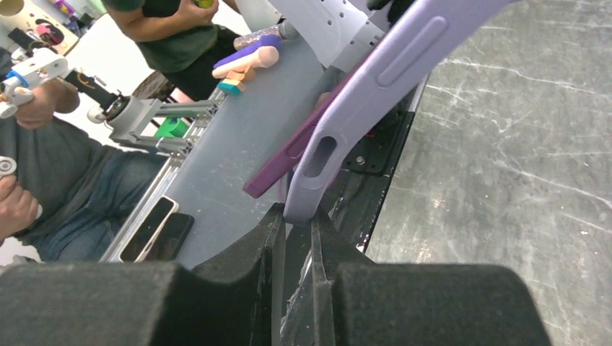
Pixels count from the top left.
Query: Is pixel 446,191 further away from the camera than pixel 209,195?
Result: No
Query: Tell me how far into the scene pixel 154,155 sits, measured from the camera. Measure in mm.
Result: About 1022 millimetres
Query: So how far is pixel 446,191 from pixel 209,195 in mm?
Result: About 427 millimetres
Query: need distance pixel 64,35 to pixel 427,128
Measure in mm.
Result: About 2379 millimetres
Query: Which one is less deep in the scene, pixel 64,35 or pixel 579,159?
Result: Pixel 579,159
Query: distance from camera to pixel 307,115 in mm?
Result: About 592 millimetres
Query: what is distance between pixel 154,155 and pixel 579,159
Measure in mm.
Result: About 1060 millimetres
